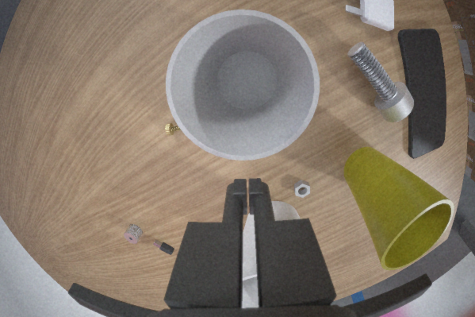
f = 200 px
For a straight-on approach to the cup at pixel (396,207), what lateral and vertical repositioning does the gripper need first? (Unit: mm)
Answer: 100 millimeters right and 9 millimeters down, then it's aligned.
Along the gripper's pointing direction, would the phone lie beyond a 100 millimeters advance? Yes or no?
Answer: no
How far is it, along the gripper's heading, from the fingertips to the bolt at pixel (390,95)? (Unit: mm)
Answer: About 50 millimeters along the axis.
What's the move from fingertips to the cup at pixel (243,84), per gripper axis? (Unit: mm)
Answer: Shift 3 millimeters left, 54 millimeters up and 80 millimeters forward.
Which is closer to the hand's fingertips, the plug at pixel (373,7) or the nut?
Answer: That would be the nut.
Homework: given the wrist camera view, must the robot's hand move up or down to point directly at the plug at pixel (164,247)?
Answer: Down in the wrist-cam view.
